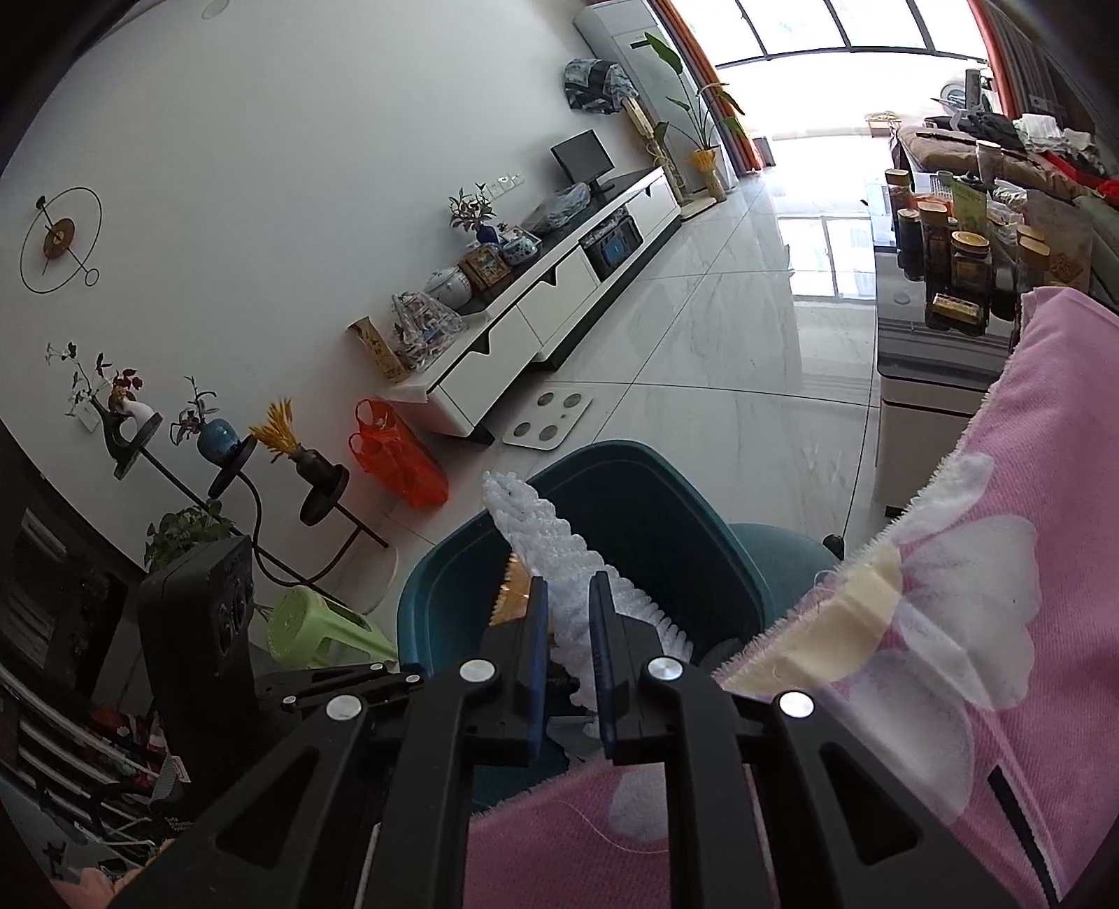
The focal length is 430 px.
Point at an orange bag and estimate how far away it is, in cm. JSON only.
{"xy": [390, 452], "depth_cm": 136.5}
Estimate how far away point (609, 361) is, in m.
1.587
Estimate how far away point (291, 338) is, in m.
1.255
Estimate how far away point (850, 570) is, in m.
0.108
